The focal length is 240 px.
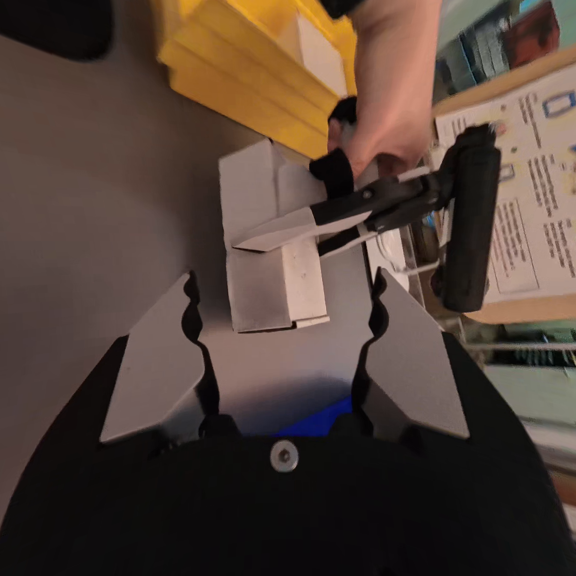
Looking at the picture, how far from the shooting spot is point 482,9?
2261mm

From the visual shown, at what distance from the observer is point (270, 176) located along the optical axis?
0.185 meters

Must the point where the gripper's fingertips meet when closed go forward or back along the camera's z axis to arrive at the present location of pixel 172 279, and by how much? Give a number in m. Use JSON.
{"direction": "forward", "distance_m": 0.059}

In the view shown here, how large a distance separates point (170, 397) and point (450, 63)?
4126 millimetres

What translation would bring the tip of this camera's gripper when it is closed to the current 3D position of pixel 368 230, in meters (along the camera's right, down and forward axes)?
(0.076, -0.040, 0.070)

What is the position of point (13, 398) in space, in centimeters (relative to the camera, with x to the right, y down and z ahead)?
(-16.0, 6.4, 14.0)

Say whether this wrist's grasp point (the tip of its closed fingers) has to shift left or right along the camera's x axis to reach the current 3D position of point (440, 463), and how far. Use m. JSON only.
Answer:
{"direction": "right", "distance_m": 0.034}

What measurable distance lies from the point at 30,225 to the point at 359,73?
0.788ft

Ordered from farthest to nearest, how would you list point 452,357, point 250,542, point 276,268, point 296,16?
point 296,16
point 276,268
point 452,357
point 250,542

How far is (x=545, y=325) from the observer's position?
4533 mm

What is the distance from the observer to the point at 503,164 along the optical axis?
33.2 cm

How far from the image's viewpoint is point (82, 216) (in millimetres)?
177

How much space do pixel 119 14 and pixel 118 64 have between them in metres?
0.052

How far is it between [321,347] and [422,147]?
0.242 meters

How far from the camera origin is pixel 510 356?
417.8cm

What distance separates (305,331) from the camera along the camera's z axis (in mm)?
311

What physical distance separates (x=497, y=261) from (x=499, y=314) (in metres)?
0.072

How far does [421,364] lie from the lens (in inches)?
2.93

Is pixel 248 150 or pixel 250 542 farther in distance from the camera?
pixel 248 150

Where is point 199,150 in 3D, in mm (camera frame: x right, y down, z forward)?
(-92, -143, 252)

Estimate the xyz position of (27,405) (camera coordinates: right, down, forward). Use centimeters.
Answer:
(-15.5, 7.0, 14.4)

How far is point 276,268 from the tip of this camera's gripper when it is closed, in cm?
3.1

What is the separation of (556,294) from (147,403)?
1.461 ft

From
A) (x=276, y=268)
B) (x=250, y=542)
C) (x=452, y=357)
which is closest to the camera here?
(x=250, y=542)

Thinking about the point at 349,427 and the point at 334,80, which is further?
the point at 334,80

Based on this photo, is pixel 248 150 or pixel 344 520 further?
pixel 248 150

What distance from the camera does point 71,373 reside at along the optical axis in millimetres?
159
